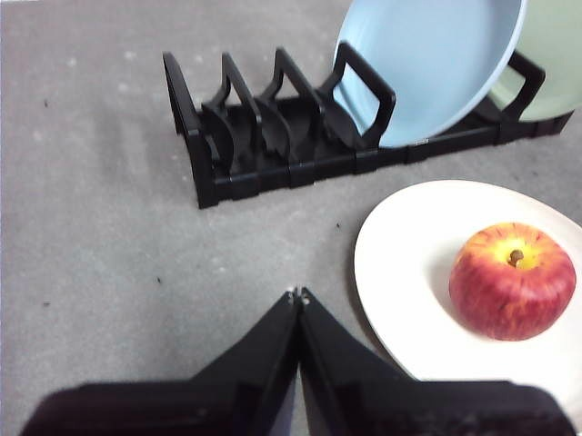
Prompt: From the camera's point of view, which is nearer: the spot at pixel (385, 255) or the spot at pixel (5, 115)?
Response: spot at pixel (385, 255)

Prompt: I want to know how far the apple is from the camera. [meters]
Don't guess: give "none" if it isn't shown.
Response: 0.242

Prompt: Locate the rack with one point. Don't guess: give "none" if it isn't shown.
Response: (300, 136)

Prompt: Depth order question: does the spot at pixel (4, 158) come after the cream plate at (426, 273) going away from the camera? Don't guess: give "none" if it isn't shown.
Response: Yes

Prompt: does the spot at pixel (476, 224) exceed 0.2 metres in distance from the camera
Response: Yes

